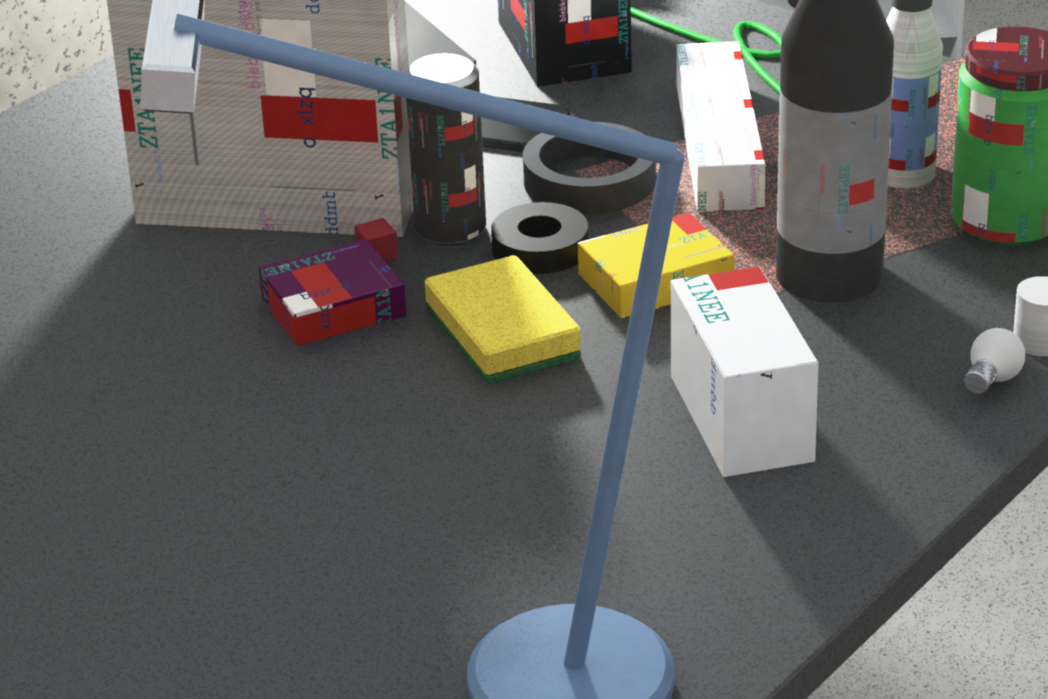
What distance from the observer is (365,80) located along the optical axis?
51.20 inches

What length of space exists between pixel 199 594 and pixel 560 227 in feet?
1.509

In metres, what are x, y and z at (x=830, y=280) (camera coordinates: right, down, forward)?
(0.214, -0.048, 1.852)

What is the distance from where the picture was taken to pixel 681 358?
1.752 meters

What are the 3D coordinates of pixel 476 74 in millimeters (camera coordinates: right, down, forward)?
(-34, -195, 1887)

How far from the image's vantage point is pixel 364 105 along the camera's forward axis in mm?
1901

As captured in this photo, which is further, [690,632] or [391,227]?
[391,227]

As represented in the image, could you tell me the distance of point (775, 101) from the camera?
83.39 inches

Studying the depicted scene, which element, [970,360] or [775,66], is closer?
[970,360]

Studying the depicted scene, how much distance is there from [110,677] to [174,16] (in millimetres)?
440

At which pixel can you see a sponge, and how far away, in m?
[502,319], 1.810 m

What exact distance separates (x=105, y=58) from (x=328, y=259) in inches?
17.28

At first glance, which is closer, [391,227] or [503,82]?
[391,227]

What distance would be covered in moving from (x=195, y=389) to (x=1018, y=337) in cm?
55.3

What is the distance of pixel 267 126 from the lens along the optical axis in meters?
1.923

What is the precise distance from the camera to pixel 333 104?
190.5cm

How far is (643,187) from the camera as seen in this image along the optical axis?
78.23 inches

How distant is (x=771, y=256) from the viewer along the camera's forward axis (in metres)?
1.917
